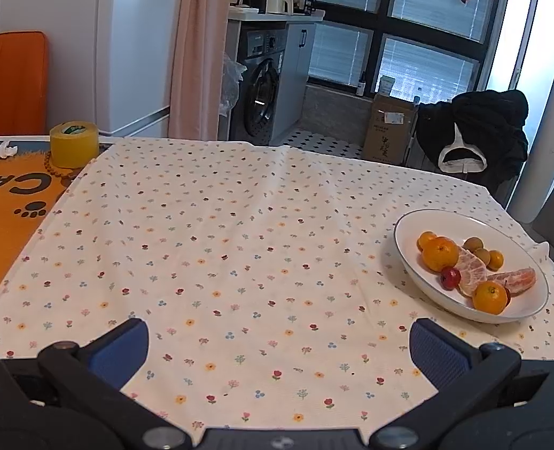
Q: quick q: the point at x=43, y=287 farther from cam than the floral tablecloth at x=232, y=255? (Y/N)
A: N.
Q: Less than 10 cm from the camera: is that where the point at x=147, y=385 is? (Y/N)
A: N.
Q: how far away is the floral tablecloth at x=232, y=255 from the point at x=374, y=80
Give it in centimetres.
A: Around 273.1 cm.
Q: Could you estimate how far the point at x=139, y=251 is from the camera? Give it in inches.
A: Around 15.9 in.
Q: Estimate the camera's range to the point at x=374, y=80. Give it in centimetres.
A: Around 279.1 cm.
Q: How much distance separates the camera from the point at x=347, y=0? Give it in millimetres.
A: Around 2604 mm.
